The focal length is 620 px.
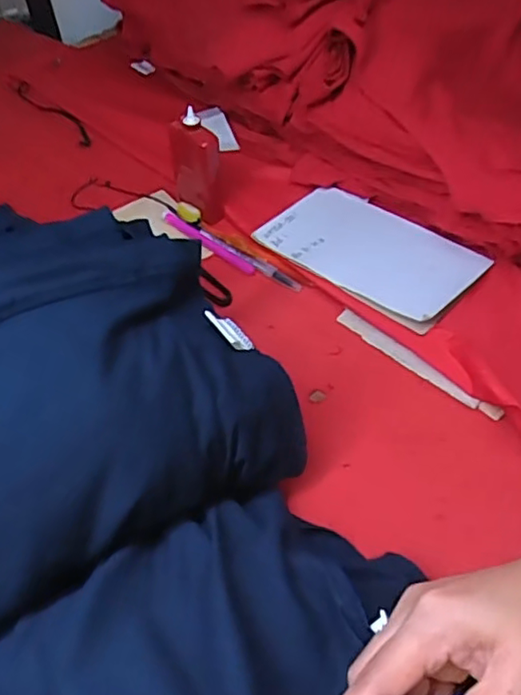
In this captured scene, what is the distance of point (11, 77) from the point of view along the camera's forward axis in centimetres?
86.1

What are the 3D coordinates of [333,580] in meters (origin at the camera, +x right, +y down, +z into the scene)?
(0.043, 0.136, 0.366)

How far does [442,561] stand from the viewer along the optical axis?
0.429 metres

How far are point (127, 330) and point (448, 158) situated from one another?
0.387m

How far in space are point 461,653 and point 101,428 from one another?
21.0cm

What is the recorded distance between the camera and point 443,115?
635mm

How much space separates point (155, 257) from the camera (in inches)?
16.65

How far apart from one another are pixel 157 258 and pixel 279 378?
118 mm

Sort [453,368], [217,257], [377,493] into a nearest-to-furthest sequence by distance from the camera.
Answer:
[377,493]
[453,368]
[217,257]

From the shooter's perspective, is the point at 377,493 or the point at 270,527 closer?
the point at 270,527

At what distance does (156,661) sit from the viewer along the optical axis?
0.325 m

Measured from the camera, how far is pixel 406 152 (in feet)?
2.042

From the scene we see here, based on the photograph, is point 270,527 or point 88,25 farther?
point 88,25

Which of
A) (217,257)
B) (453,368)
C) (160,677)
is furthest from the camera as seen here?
(217,257)

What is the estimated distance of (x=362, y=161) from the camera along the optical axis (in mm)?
657

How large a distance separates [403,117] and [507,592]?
0.490 m

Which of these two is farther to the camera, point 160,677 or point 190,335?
point 190,335

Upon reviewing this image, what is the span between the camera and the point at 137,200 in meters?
0.685

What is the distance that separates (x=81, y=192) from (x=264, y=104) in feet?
0.772

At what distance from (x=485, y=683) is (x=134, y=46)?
2.925 ft

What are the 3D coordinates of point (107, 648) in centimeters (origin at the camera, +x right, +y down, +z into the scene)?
(-8.0, 15.8, 32.4)

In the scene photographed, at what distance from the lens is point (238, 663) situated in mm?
334

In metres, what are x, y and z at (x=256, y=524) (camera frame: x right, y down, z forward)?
(-0.003, 0.117, 0.412)
